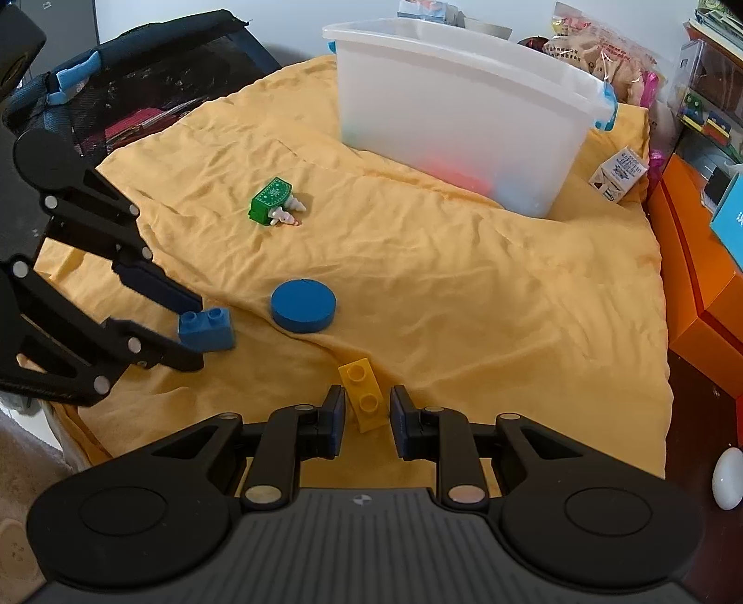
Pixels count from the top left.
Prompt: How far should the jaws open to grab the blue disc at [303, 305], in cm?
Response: 3.8 cm

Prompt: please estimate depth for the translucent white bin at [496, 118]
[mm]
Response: 238 mm

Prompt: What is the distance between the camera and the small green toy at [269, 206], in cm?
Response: 24.8 cm

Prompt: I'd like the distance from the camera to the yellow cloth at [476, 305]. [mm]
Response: 222 mm

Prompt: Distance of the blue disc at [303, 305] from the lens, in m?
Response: 0.203 m

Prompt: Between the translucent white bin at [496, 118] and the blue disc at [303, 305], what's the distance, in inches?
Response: 8.5 in

